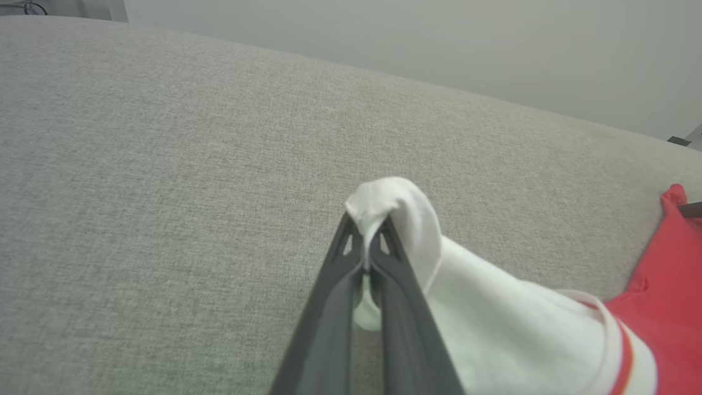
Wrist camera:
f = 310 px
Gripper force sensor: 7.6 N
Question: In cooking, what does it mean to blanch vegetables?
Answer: Boil briefly, then chill in ice water

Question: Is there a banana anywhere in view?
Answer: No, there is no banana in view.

Question: what is distance of the pale wall at (455, 29) to the camera
(in metres)
Answer: 0.511 metres

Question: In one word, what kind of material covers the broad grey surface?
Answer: Fabric

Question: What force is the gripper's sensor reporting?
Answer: The gripper's sensor is reporting 7.6 N.

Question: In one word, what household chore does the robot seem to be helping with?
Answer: Laundry

